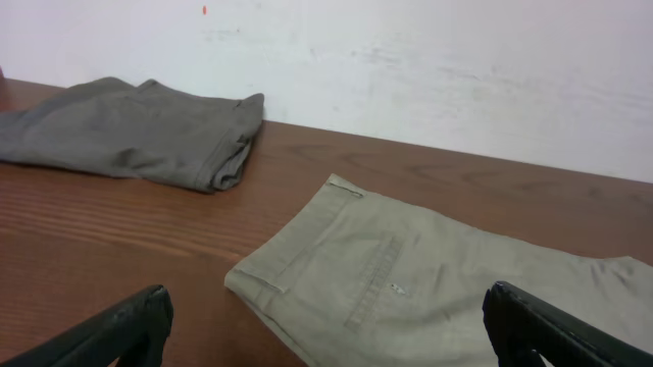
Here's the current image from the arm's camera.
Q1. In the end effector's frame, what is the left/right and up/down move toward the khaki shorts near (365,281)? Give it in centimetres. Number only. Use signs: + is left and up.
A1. [-3.6, -15.2]

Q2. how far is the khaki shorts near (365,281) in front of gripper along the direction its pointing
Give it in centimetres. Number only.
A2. 17.4

